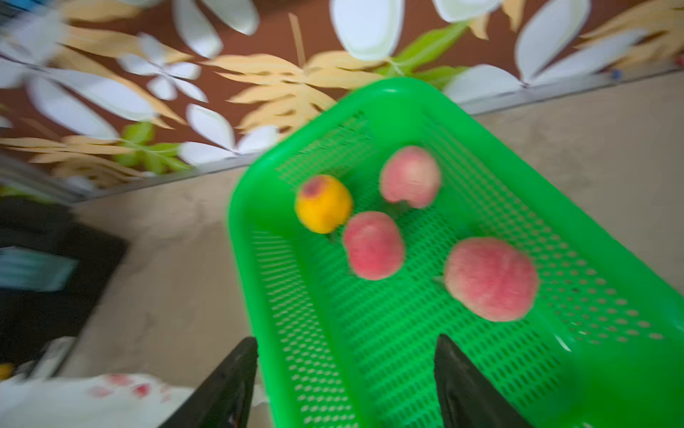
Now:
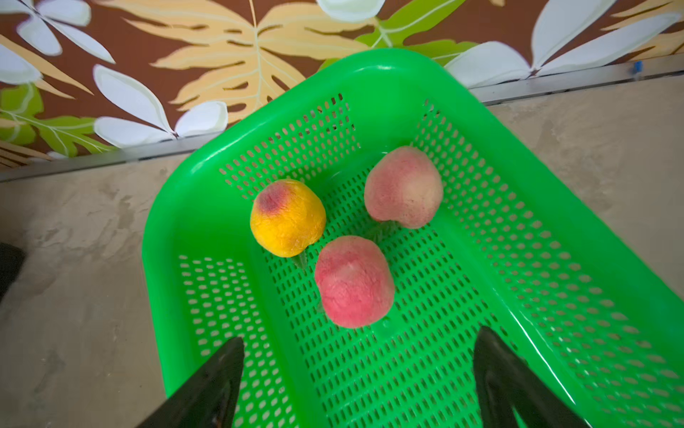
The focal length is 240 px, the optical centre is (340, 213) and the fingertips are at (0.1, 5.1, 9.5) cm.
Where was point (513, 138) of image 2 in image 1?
[491, 136]
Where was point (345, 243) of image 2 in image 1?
[366, 214]
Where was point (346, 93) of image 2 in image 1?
[365, 112]
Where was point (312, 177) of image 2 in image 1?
[342, 175]
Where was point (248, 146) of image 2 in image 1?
[294, 152]
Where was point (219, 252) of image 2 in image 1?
[273, 230]
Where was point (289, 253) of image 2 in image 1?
[324, 229]
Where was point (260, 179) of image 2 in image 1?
[303, 177]
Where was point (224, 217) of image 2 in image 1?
[277, 204]
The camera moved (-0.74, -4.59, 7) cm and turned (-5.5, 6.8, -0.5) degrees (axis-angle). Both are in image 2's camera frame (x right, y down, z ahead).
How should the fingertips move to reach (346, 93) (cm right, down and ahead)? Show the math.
Same point in image 1: (365, 112)
Lens distortion: small, but non-square pixels can throw off triangulation
Depth ≈ 21.8 cm
Right of the camera ≈ 0.5 cm
Down from the camera ≈ -10.1 cm
Offset = (right, down, depth) - fingertips = (0.5, -10.1, 21.8) - (0.1, 5.1, 9.5) = (0.4, -15.2, 12.3) cm
Between the fingers? no
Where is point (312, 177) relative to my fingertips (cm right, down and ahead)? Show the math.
Same point in image 1: (342, 175)
Lens distortion: small, but non-square pixels can throw off triangulation
Depth ≈ 26.8 cm
Right of the camera ≈ -3.1 cm
Down from the camera ≈ -3.7 cm
Offset = (right, down, depth) - fingertips = (-3.1, -3.7, 26.8) - (0.1, 5.1, 9.5) = (-3.2, -8.8, 17.3) cm
Between the fingers? no
